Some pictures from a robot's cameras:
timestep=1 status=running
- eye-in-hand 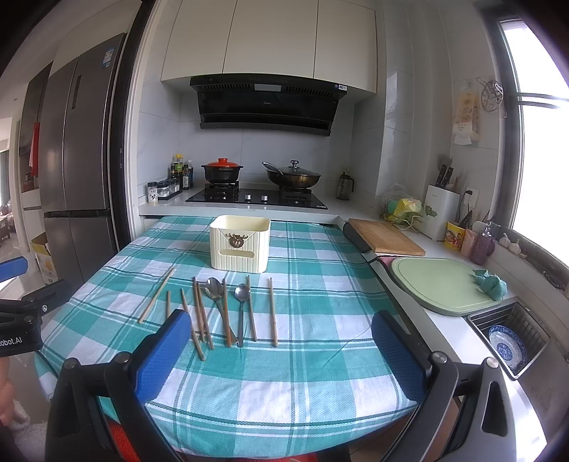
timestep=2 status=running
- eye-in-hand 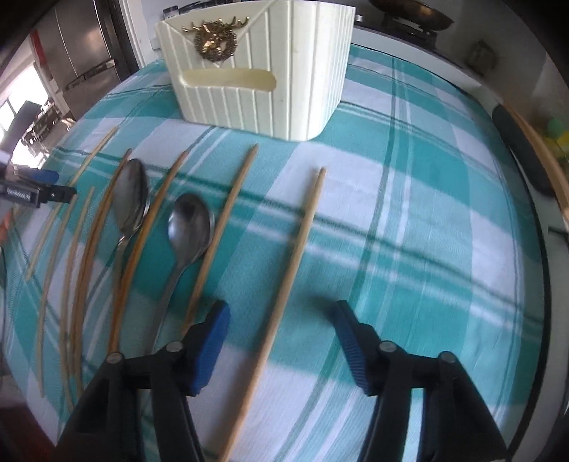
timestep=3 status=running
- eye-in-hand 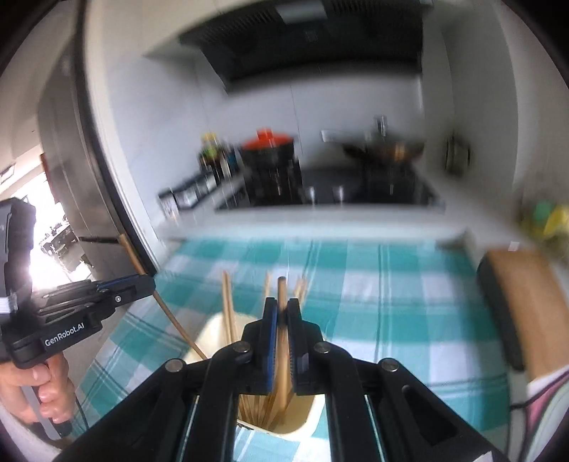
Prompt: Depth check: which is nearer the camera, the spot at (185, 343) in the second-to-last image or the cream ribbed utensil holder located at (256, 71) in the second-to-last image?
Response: The spot at (185, 343) in the second-to-last image.

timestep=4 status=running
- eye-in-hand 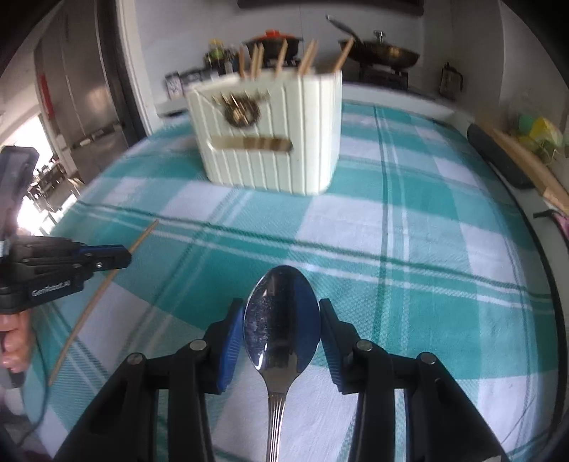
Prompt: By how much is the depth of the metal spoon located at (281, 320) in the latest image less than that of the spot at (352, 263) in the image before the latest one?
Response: 15.4 inches.

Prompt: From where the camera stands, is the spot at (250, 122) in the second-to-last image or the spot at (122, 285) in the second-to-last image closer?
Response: The spot at (122, 285) in the second-to-last image.

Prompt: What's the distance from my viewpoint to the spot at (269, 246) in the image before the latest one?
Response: 23.9 inches.

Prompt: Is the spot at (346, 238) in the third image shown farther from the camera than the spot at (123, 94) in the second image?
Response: Yes.

